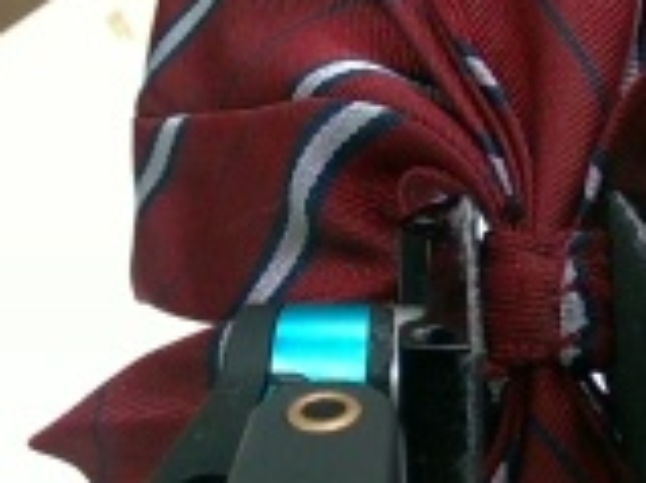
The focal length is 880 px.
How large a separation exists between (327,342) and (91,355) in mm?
261

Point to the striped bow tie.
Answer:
(444, 160)

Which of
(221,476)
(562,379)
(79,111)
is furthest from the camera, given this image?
(79,111)

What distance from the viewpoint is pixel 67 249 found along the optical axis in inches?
15.13

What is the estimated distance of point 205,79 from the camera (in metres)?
0.134

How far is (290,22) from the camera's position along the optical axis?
12.3cm

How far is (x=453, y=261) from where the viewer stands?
0.288ft

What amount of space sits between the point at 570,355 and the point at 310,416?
0.038 meters

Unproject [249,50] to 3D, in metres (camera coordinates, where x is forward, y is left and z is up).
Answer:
(0.127, 0.010, 0.027)

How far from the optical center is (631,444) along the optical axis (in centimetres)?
8.9

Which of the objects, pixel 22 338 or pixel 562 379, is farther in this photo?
pixel 22 338

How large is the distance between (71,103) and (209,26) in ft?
1.191

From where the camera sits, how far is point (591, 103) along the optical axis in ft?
0.316

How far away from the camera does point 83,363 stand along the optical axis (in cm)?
32.9

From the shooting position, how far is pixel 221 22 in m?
0.132

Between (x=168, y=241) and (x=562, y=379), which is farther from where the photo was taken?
(x=168, y=241)

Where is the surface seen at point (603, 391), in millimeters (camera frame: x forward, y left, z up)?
(97, -32, -17)
